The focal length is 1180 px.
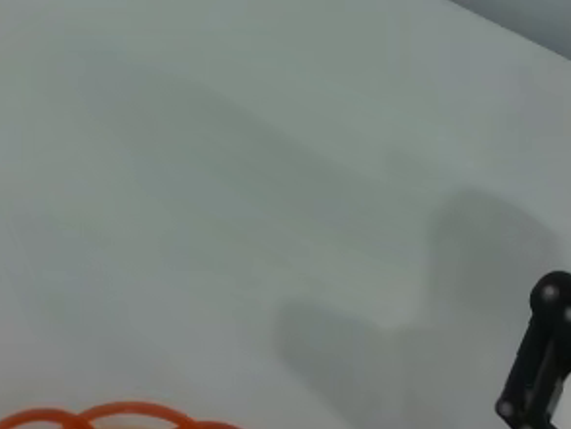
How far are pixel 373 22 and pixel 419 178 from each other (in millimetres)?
180

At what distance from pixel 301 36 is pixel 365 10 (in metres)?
0.087

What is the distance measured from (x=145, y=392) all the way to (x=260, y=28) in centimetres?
33.2

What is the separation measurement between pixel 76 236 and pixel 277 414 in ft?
0.364

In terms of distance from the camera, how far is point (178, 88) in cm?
61.4

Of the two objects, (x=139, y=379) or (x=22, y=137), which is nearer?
(x=139, y=379)

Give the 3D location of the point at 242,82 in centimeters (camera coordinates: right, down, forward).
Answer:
(-2.3, -7.2, 64.8)

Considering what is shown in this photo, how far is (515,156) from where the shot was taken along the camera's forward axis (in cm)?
70.6

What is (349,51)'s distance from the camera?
0.735 meters

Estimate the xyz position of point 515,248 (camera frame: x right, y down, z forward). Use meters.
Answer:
(0.116, 0.017, 0.621)

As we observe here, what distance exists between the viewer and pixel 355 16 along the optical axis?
0.779 m

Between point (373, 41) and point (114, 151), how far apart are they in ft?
0.867

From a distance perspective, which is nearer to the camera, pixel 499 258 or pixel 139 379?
pixel 139 379

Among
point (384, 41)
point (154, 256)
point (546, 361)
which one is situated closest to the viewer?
point (546, 361)

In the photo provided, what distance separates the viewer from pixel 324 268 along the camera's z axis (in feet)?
1.771

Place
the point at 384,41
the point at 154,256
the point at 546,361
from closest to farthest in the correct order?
the point at 546,361 → the point at 154,256 → the point at 384,41

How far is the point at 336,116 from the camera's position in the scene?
660 mm

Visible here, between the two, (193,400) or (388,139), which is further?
(388,139)

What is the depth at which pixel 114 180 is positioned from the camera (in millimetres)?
528

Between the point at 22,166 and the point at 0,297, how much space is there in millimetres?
86

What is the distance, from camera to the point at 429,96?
72.7cm

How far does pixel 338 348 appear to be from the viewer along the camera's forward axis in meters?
0.498

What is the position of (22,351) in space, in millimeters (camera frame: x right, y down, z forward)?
(-94, 50, 423)
